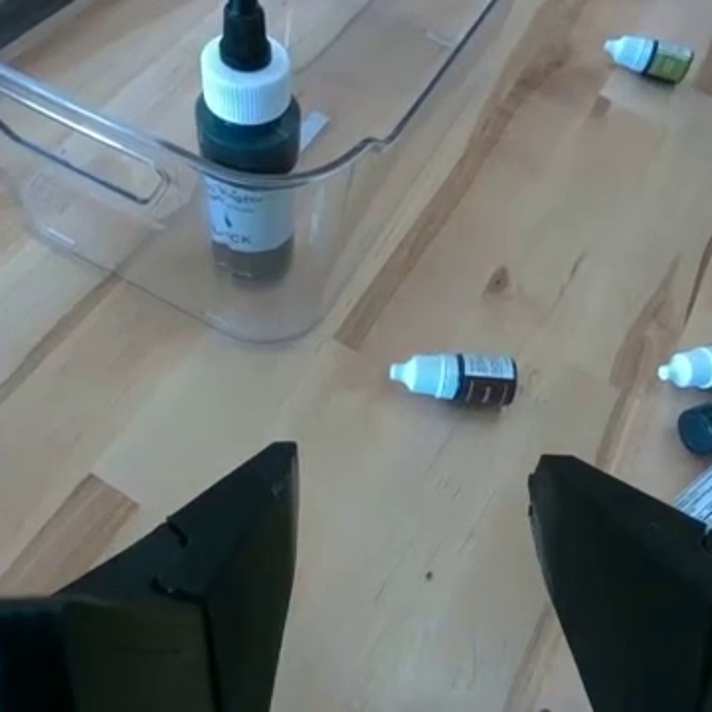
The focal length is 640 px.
Prompt: If x increases rightward in the image, is the image x of the black-labelled bottle at x=469, y=378 minus the image x of the white cap at x=246, y=95 positive or negative? Answer in JSON.
Response: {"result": "positive"}

Prompt: Loading items starting from the right side of the image, is the black-labelled bottle at x=469, y=378 loaded after or before the white cap at x=246, y=95? Answer in JSON.
Response: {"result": "before"}

